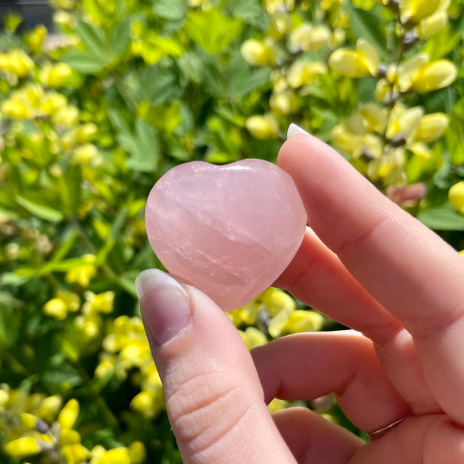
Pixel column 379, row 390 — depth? ~33.5 cm
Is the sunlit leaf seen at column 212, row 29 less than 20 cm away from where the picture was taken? Nope
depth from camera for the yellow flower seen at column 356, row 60 ~33.3 cm
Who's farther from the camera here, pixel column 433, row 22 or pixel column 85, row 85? Pixel column 85, row 85
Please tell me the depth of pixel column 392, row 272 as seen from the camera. ~27.7 cm
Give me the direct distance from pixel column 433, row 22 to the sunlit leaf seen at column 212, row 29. ~13.4 cm
